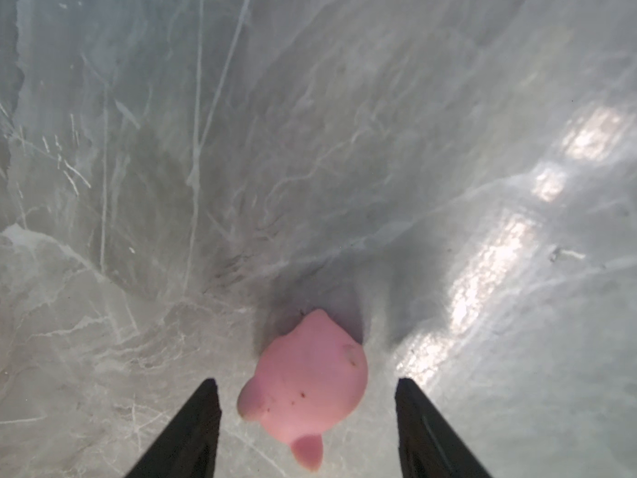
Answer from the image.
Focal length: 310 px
* **estimated width of the pink pig:** 3.2cm
* **the pink pig z distance from camera:** 9.2cm
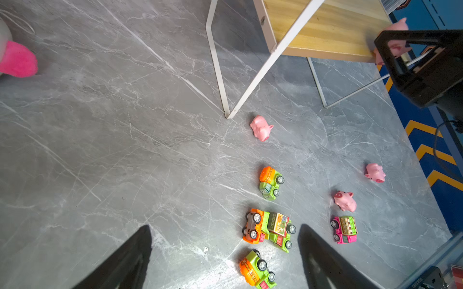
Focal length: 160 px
* **the pink pig located at (259, 125) z distance from camera:** 30.3cm
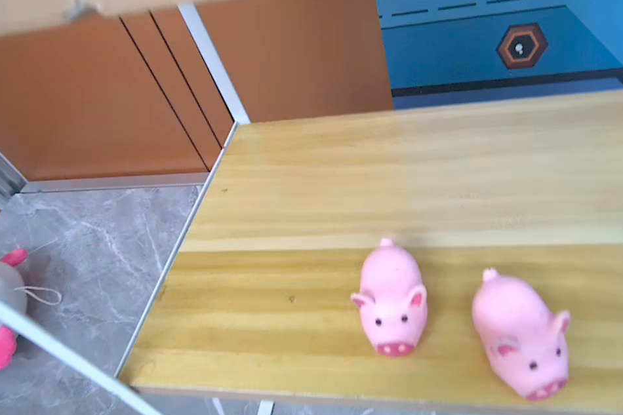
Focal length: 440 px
* **the small pink pig located at (392, 296) z distance from camera:** 19.2cm
